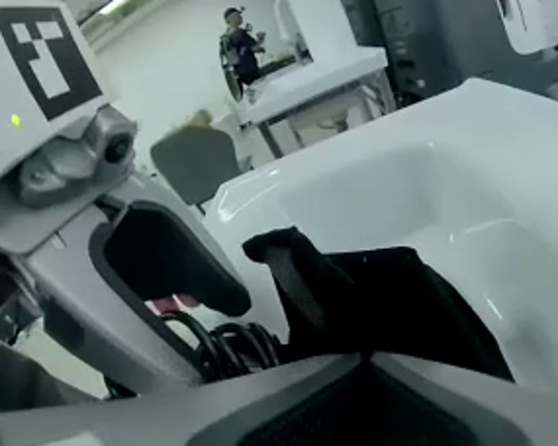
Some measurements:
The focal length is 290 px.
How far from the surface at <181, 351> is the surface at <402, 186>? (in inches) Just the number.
10.4
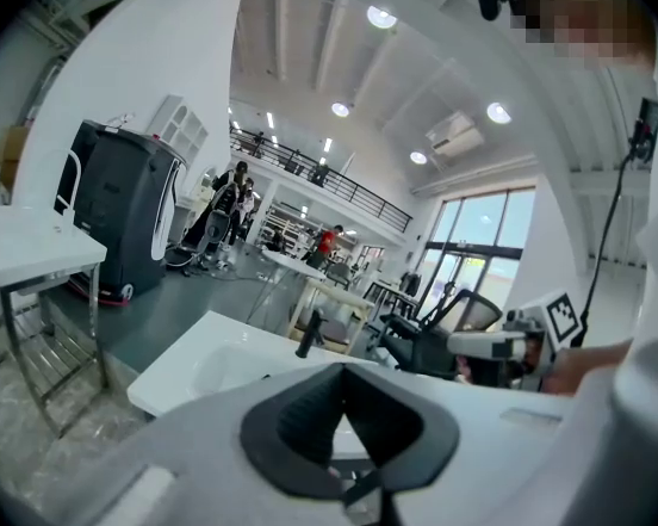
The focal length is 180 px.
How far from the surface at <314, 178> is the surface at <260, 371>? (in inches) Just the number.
259.2
